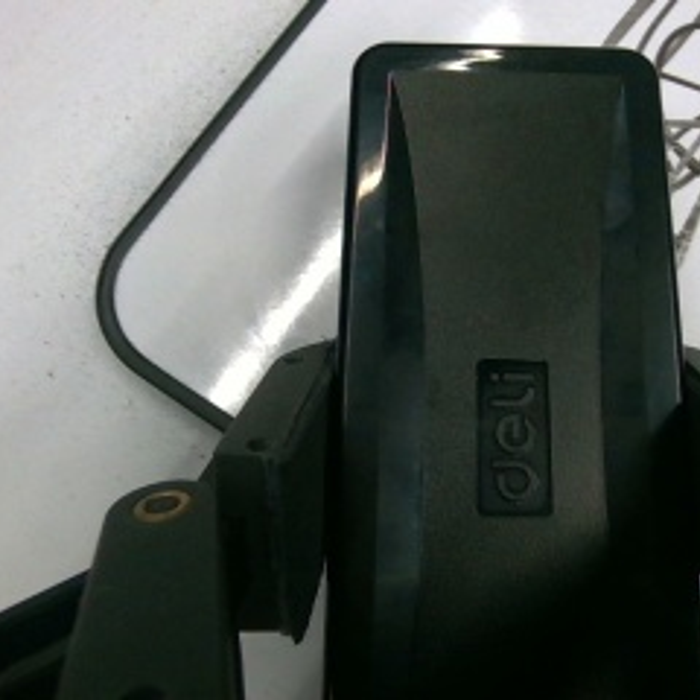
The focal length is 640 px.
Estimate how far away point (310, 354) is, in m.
0.089
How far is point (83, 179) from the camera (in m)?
0.131
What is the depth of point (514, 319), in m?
0.080
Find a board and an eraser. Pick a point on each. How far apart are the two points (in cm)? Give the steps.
Board: at (263, 275), depth ~ 12.4 cm
Eraser: at (511, 363), depth ~ 7.9 cm
Difference in the image plane ~ 4.7 cm
Depth difference = 12.4 - 7.9 = 4.5 cm
Straight-line distance = sqrt(difference in the image plane**2 + depth difference**2) = sqrt(4.7**2 + 4.5**2) = 6.5 cm
